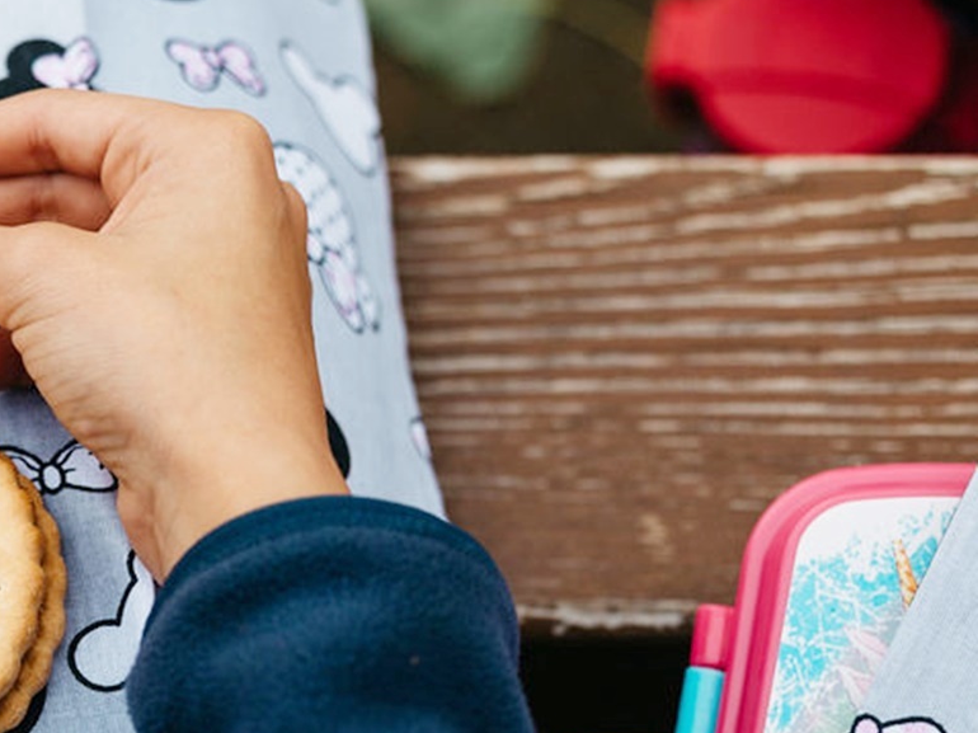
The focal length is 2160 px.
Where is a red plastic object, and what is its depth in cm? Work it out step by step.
Position in the image: (805, 48)
Edge pixels: (648, 43), (948, 55)
Apparent span = √((948 - 648)² + (55 - 43)²) = 300 px
True span ≈ 7.0 cm
Distance = focal length × true span / apparent span = 2160 × 7.0 / 300 = 50.4 cm
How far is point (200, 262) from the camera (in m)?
0.319
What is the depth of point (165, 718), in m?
0.296
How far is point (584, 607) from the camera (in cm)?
38.4
